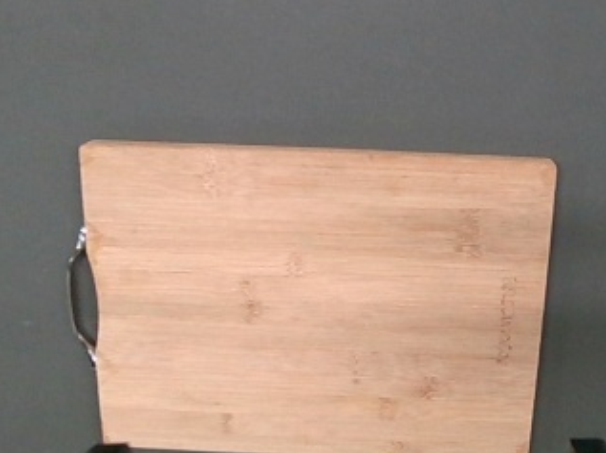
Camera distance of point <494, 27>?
roughly 19.1 in
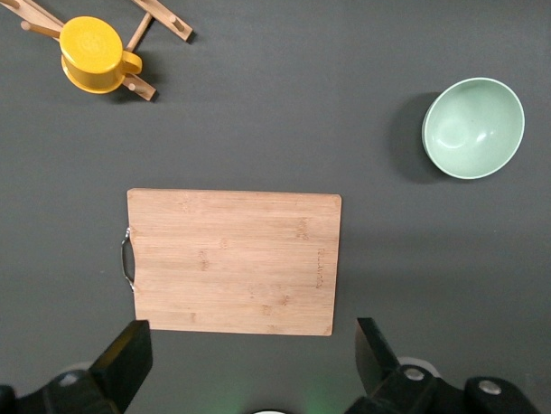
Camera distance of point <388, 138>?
roughly 20.8 in
